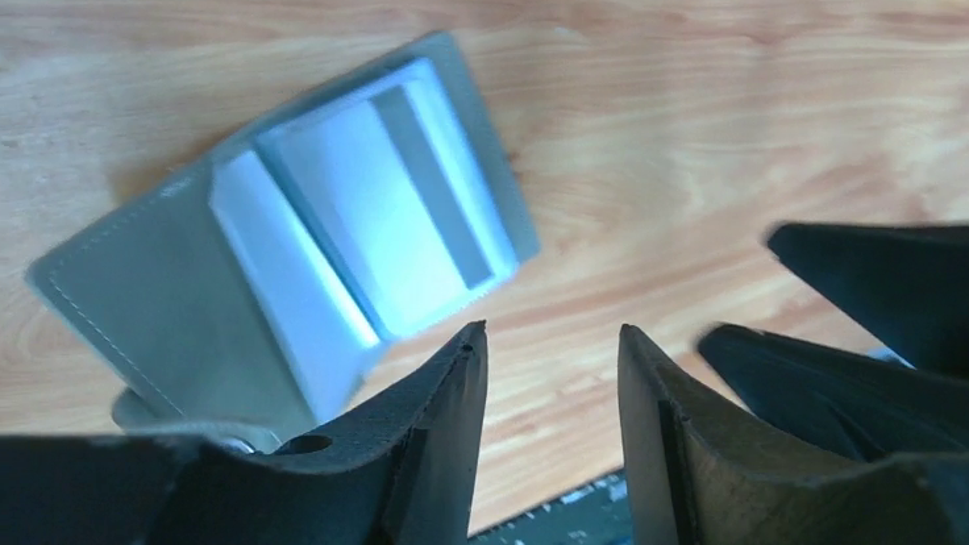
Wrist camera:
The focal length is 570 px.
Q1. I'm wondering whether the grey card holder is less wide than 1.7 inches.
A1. No.

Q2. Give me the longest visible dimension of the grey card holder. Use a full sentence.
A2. Judging from the image, the grey card holder is about 6.1 inches long.

